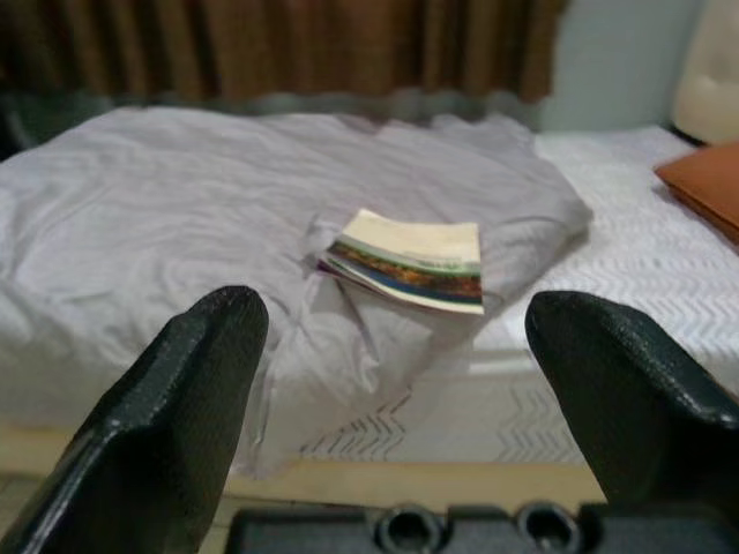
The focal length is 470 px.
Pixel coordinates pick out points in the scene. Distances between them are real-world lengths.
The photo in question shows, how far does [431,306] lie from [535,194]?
46.5 centimetres

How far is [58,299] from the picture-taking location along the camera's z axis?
24.57 inches

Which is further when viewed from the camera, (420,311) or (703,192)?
(703,192)

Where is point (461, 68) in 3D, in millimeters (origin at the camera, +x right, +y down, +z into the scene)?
(243, -545, 1240)

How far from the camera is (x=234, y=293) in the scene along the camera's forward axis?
0.095 m

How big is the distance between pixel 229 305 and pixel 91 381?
25.04 inches

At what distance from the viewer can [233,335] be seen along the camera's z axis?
0.272 ft

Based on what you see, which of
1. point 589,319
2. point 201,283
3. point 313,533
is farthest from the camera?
point 201,283

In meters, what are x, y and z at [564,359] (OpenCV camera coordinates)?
(0.037, 0.017, 0.089)

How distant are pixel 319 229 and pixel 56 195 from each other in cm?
59.2

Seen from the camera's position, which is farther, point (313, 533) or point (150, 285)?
point (150, 285)

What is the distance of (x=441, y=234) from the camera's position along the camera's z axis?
2.388ft

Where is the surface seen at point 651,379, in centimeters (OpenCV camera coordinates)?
(4.0, 1.5, 6.5)

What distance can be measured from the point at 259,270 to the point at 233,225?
6.77 inches

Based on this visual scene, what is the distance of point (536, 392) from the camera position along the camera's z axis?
59.3cm

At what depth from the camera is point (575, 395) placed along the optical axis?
85mm

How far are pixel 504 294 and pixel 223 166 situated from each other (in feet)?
2.391

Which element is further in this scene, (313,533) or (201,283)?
(201,283)

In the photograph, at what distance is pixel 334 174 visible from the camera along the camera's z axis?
1027mm

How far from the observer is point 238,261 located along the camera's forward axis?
69.9 cm

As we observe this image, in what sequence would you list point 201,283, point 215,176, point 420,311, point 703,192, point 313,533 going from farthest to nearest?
point 215,176, point 703,192, point 201,283, point 420,311, point 313,533

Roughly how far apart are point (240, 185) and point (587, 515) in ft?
3.233

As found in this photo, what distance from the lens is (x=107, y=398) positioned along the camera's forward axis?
2.46 inches
